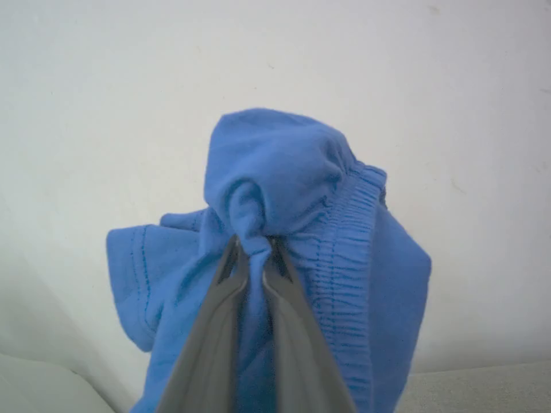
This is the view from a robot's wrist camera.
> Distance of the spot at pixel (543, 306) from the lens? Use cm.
approximately 43.2 cm
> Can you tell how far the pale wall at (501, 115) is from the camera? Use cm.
approximately 33.5 cm
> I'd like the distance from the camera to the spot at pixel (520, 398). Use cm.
approximately 33.1 cm
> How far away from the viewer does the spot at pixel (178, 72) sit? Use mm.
approximately 374 mm
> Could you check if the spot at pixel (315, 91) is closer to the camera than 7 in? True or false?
false
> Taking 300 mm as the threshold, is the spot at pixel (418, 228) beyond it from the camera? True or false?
true
